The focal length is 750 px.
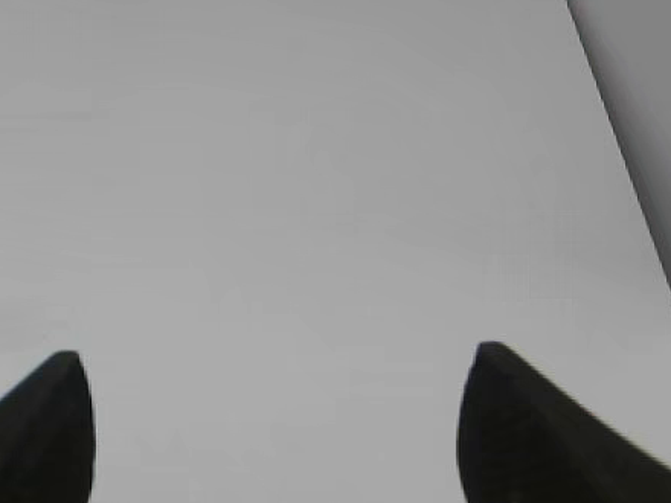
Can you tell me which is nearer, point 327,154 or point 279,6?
point 327,154

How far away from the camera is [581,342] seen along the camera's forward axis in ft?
1.33

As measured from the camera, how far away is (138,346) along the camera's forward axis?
356 mm

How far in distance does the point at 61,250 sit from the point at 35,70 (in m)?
0.14

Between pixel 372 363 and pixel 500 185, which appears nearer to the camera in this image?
pixel 372 363

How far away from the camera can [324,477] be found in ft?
1.10

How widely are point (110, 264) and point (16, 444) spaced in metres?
0.30

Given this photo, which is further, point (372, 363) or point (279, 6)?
point (279, 6)

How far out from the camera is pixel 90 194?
40.4 cm

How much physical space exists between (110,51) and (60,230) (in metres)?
0.15

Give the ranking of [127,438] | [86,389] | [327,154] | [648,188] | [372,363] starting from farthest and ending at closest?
1. [648,188]
2. [327,154]
3. [372,363]
4. [127,438]
5. [86,389]

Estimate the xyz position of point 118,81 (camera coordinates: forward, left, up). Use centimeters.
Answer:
(45.9, 13.5, 10.6)

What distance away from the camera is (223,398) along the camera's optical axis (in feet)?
1.15

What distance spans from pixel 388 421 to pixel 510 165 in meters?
0.20

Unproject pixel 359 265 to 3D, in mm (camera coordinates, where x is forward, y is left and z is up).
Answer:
(408, -13, -8)

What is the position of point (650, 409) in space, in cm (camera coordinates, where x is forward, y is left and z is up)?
(38.9, -15.7, -7.9)

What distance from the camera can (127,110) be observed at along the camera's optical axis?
446mm

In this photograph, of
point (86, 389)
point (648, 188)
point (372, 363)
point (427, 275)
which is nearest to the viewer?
point (86, 389)

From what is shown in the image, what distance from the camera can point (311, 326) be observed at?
380mm

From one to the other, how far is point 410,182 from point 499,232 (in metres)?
0.06

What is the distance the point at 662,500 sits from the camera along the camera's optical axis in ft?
0.26

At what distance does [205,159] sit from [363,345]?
146mm

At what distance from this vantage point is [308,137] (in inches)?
18.05
